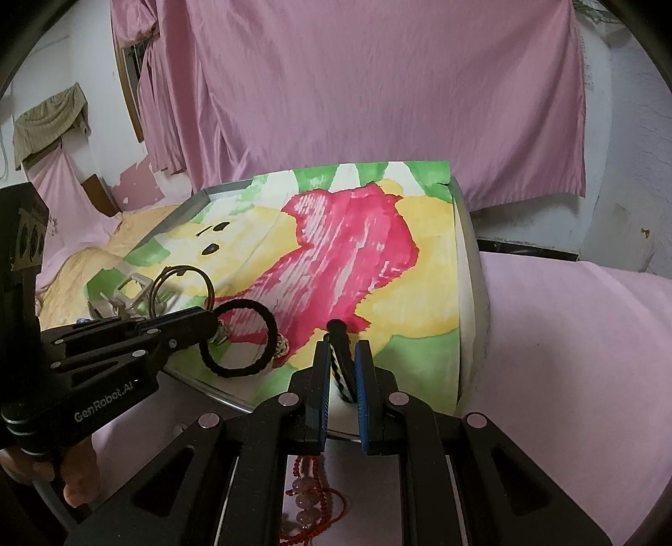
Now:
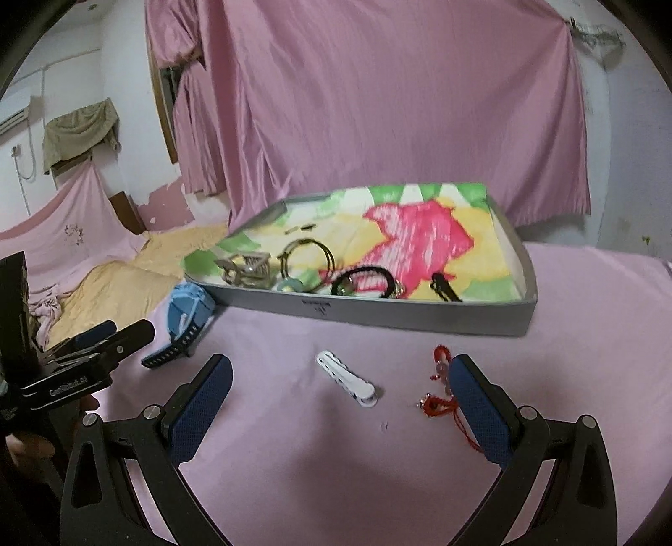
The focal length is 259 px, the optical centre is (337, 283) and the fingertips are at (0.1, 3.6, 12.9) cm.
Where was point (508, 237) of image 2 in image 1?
[467, 251]
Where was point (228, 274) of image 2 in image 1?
[114, 309]
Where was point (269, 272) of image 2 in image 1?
[158, 301]
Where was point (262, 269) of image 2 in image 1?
[147, 299]
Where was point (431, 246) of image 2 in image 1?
[352, 262]
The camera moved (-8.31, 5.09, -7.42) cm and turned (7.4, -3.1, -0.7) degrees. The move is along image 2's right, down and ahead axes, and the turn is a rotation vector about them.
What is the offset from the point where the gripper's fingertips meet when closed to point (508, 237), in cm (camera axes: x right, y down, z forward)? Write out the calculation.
In image 1: (467, 251)
Lens distortion: too large to triangulate
Depth: about 22.5 cm
Right of the camera: about 17.9 cm
Down from the camera: about -4.8 cm
Offset = (right, down, depth) - fingertips = (17.9, -4.8, 22.5) - (0.1, 3.6, 12.9) = (17.8, -8.4, 9.6) cm
Between the fingers? no
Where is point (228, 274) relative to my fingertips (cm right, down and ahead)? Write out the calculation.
In image 1: (114, 309)
Lens distortion: too large to triangulate
Depth: about 25.4 cm
Right of the camera: about -11.4 cm
Down from the camera: about -0.9 cm
Offset = (right, down, depth) - fingertips = (-11.4, -0.9, 25.4) - (0.1, 3.6, 12.9) = (-11.5, -4.5, 12.5) cm
Between the fingers? no
